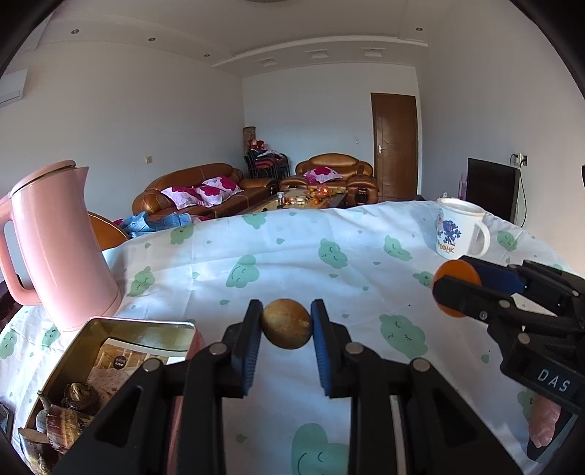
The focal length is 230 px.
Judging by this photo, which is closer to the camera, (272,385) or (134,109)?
(272,385)

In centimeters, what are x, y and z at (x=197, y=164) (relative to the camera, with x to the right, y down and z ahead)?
(-139.6, -133.1, 313.1)

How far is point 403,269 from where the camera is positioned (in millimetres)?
308

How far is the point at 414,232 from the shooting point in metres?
0.386

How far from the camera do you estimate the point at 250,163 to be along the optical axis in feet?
13.008

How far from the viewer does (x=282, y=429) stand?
0.126 meters

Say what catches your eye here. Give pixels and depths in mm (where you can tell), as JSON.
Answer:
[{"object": "orange", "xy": [456, 270], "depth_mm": 112}, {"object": "open metal tin", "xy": [110, 351], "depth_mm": 177}, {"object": "white tablecloth", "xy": [329, 263], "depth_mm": 345}, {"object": "pink kettle", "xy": [55, 245]}, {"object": "small brown round fruit", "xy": [286, 323], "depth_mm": 100}]

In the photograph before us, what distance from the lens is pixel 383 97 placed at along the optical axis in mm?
3182

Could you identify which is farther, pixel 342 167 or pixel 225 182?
pixel 342 167

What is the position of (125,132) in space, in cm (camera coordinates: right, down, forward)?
(-189.5, -138.4, 186.1)

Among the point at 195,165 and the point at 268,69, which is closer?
the point at 195,165

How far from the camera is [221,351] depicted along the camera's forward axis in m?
0.077

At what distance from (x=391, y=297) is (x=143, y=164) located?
2961 mm

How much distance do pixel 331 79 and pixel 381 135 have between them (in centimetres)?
147.7

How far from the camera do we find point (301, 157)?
4.141 meters

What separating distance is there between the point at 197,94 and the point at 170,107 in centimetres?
67.7

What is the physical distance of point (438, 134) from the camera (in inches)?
101.57

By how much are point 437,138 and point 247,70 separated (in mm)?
3729
